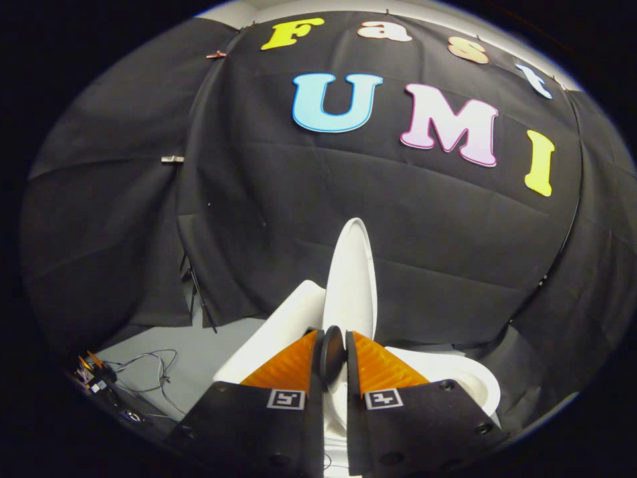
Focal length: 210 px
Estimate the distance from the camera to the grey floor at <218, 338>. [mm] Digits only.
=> 995
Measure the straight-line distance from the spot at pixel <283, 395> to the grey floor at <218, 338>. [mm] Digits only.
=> 1236
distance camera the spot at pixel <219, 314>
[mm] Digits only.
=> 1099
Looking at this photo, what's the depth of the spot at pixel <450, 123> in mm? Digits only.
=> 551
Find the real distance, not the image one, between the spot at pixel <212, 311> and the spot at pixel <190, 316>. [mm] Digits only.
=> 198
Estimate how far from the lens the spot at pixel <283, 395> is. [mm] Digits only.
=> 61
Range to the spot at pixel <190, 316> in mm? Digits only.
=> 1085
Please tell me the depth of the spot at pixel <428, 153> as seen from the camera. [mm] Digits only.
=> 630
